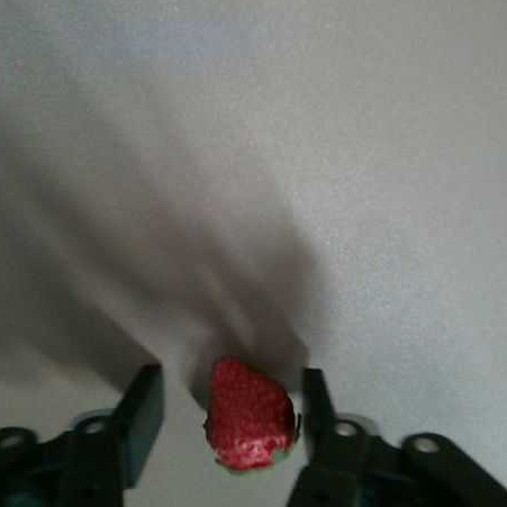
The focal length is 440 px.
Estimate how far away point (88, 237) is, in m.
0.134
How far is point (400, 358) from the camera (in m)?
0.160
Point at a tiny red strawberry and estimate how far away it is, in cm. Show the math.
Pixel: (251, 415)
Opposite edges: (246, 470), (259, 372)
Size in the image = √((259 − 246)² + (470 − 372)²) = 99 px
Physical size ≈ 3.0 cm
Distance = focal length × physical size ÷ size in the image = 440 × 3.0 ÷ 99 = 13.3 cm
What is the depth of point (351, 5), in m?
0.124
